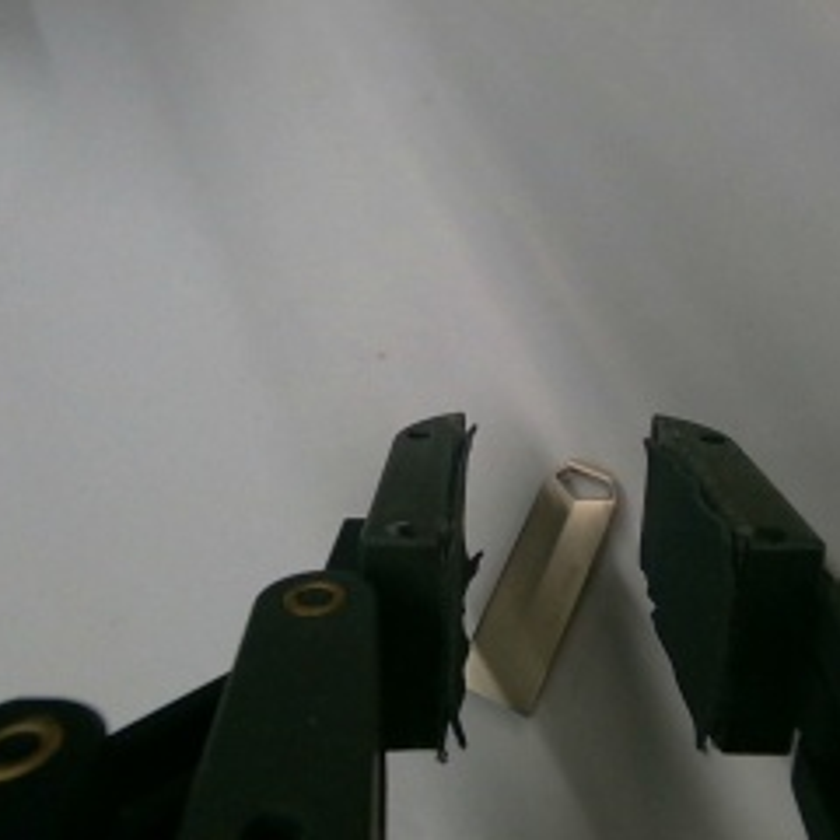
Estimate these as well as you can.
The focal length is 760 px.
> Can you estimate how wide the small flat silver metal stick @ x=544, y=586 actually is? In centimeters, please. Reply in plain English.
The breadth of the small flat silver metal stick @ x=544, y=586 is about 1.2cm.
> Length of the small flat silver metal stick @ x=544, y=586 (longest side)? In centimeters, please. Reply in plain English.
Lengthwise, the small flat silver metal stick @ x=544, y=586 comes in at around 3.8cm.
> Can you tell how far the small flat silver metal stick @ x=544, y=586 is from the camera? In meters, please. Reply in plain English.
The camera is separated from the small flat silver metal stick @ x=544, y=586 by 0.114m.
